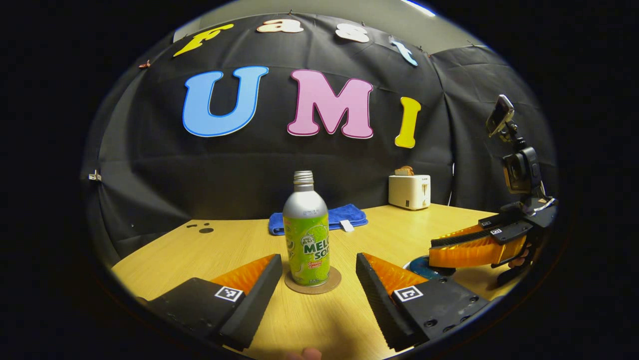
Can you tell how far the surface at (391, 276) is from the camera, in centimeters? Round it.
9 cm
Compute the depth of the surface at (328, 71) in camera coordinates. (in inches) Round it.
20 in
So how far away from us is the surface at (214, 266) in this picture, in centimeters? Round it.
21 cm
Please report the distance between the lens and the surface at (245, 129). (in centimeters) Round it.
45 cm
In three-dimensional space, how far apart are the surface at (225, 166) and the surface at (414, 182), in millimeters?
767 mm
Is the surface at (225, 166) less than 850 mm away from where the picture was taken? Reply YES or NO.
YES
